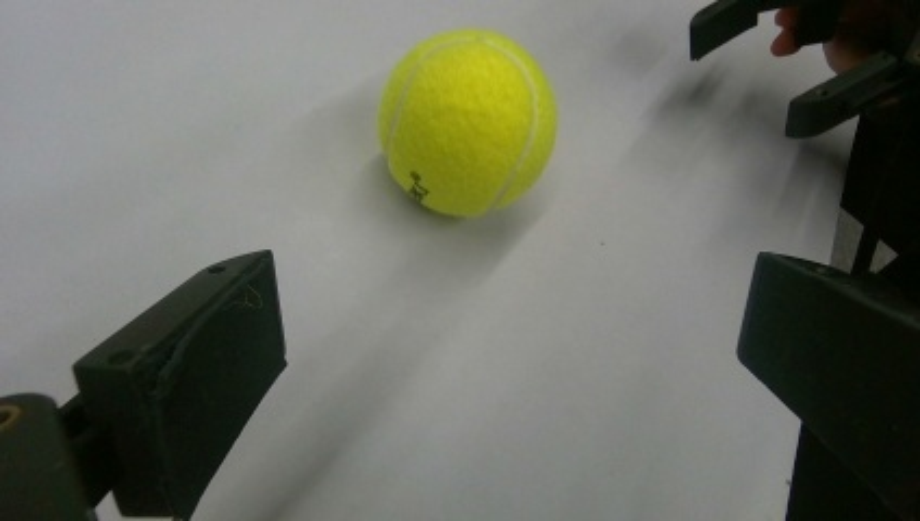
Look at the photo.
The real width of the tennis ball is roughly 0.062 m.
